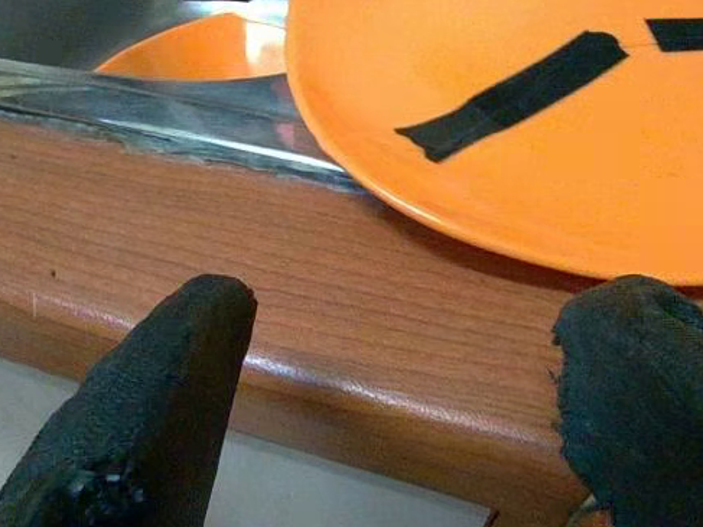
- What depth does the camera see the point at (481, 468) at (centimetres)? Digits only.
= 12.1
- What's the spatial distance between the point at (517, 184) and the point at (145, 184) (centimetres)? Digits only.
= 10.6
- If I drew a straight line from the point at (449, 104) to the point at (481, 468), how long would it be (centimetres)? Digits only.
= 10.8
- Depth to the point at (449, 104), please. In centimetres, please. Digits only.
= 17.8
